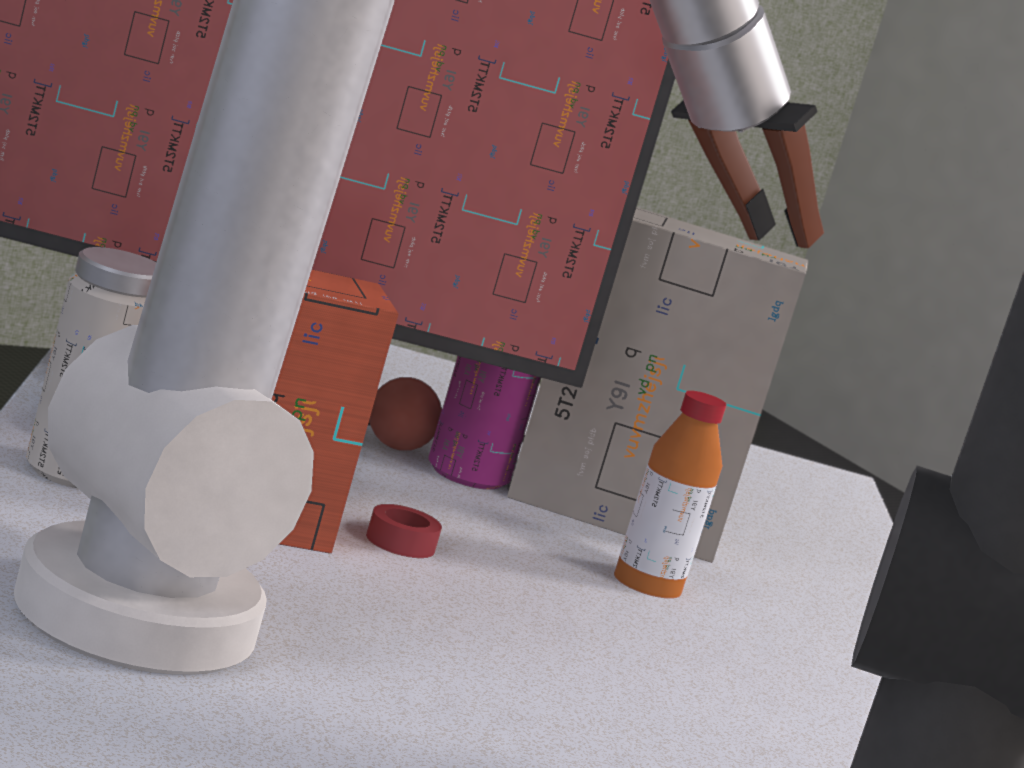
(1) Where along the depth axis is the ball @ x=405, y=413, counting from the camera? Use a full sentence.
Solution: The camera sees the ball @ x=405, y=413 at a depth of 1.84 m.
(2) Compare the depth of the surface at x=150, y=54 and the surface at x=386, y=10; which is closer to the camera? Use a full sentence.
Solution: Between the surface at x=150, y=54 and the surface at x=386, y=10, the lens is nearest to the surface at x=386, y=10.
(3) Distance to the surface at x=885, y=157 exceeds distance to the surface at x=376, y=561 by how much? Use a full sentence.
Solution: The depth gap between the surface at x=376, y=561 and the farther surface at x=885, y=157 is 3.74 m.
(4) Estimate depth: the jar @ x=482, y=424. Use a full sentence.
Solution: The jar @ x=482, y=424 has a depth from the camera of 1.81 m.
